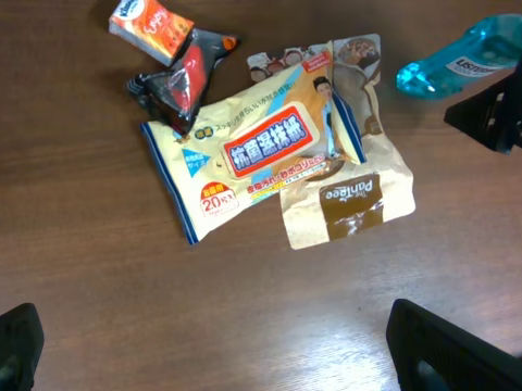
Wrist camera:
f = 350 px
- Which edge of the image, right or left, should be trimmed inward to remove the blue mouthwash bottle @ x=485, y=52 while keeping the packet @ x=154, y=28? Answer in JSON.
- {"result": "right"}
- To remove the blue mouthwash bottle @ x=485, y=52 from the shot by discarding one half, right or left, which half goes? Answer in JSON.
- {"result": "right"}
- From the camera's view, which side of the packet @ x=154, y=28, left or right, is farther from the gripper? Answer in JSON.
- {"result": "left"}
